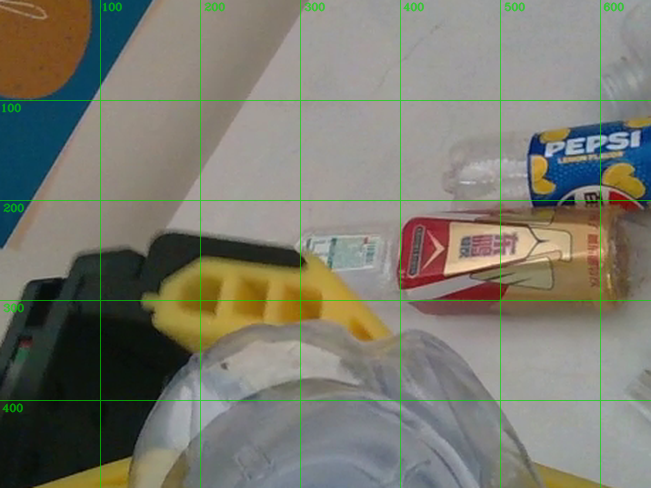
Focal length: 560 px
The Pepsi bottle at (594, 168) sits 343 mm from the camera.
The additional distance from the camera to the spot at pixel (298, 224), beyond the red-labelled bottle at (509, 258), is 210 mm.
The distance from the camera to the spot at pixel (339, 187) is 540 mm.
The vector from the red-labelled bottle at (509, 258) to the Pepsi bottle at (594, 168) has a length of 75 mm.
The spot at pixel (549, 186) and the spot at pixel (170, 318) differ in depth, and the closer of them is the spot at pixel (170, 318).
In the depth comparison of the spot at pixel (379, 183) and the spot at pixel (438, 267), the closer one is the spot at pixel (438, 267).
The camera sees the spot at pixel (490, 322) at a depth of 400 mm.
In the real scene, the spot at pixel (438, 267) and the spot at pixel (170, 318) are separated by 263 mm, point to point.
